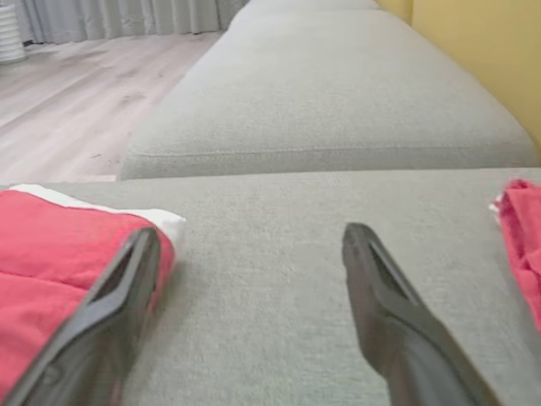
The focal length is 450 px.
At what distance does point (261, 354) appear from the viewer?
0.721 ft

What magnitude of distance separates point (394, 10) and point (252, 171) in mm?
1298

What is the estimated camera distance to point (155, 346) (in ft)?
0.740

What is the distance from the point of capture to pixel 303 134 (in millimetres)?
578

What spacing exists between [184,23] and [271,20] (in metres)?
2.518

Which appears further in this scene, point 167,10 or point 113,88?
point 167,10

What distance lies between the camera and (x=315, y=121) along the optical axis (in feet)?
1.951

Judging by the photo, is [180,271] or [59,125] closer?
[180,271]

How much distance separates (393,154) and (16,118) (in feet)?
6.055

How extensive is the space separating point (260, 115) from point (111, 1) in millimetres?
3466

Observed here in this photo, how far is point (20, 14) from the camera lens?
3.519 m

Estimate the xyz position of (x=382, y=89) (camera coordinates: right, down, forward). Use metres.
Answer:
(0.160, -0.163, 0.661)

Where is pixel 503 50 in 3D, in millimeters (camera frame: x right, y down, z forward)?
(366, -241, 727)

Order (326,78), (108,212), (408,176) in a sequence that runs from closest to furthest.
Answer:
(108,212) → (408,176) → (326,78)

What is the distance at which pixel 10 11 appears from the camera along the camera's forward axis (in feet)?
9.512

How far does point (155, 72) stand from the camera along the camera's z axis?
8.028ft

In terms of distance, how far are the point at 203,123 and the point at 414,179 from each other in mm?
318

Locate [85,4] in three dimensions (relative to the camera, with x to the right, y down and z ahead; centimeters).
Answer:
(-146.9, -158.5, 351.1)

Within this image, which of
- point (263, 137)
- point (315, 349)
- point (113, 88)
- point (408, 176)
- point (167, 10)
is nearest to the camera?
point (315, 349)

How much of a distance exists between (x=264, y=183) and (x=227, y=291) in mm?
160

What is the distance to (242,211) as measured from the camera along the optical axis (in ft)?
1.134

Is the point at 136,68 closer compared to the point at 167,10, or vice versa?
the point at 136,68

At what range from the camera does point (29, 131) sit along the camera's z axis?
5.647 ft
